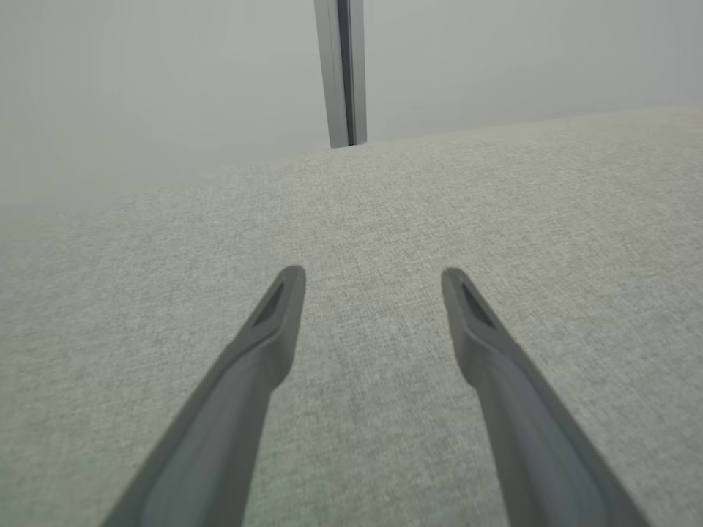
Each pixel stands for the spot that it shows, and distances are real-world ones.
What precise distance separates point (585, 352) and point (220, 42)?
21.21 inches

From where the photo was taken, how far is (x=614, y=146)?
24.8 cm

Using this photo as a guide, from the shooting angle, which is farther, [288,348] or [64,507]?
[64,507]

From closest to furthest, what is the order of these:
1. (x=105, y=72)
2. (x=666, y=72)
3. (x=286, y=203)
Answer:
(x=286, y=203) < (x=105, y=72) < (x=666, y=72)

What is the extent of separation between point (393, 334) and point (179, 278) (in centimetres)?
10.8

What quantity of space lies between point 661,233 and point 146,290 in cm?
25.9

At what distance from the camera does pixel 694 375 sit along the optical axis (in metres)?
0.12

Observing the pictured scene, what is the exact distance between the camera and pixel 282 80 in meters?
0.52

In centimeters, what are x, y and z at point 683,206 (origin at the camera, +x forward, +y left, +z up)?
(18.6, -19.1, 3.3)

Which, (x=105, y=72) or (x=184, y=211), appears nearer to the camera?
(x=184, y=211)

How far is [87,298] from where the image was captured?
0.18 metres

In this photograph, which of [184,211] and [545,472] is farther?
[184,211]

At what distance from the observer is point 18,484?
0.12 m

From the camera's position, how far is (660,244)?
0.536 feet

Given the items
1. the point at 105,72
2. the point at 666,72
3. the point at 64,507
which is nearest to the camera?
the point at 64,507

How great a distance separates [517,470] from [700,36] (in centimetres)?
90.4

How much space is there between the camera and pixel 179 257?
0.19m

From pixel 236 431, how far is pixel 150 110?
0.57 meters

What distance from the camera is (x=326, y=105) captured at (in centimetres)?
54.7

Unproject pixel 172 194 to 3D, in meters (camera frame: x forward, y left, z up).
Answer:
(0.256, 0.122, 0.048)

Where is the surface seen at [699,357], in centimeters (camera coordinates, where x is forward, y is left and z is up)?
(11.9, -12.9, -3.5)

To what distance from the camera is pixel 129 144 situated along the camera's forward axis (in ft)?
1.75

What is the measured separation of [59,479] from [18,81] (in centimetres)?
55.6
